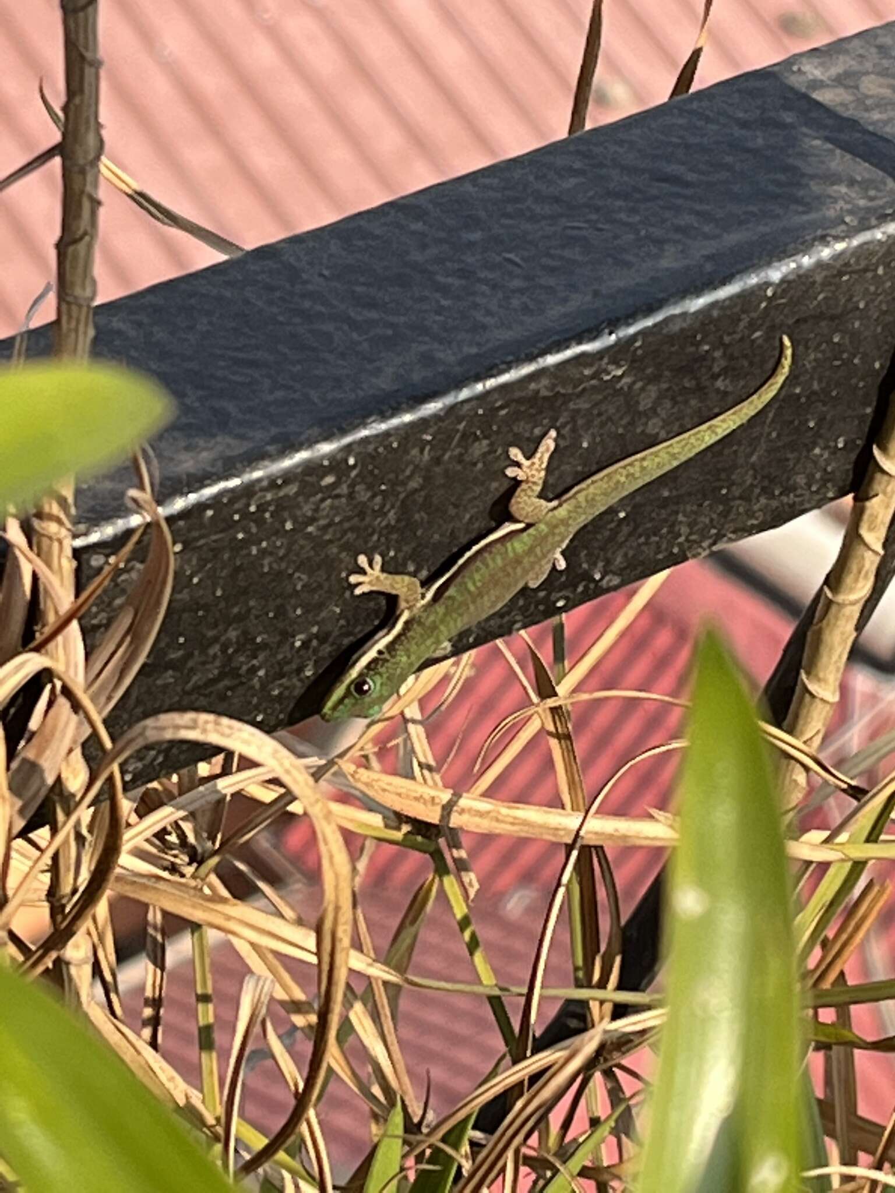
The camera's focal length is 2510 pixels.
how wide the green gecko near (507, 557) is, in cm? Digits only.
1.2

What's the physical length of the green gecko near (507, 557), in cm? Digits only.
11.0

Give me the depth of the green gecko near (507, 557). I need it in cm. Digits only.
44.7

